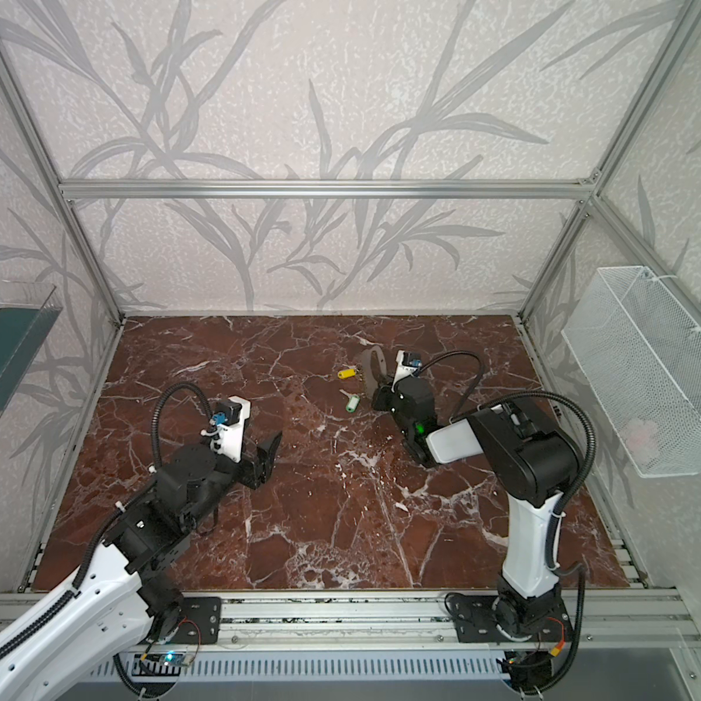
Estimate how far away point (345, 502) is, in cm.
89.5
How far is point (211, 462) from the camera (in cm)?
55.4
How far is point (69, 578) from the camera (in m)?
0.49
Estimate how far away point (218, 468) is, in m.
0.63
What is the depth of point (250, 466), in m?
0.64
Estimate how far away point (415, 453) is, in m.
0.80
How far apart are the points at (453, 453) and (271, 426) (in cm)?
43.8
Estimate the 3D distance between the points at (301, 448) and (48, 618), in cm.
58.4
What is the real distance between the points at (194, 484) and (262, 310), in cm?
79.1
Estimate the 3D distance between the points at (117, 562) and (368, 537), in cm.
49.8
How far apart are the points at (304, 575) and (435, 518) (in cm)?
28.8
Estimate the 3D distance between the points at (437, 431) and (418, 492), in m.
0.22
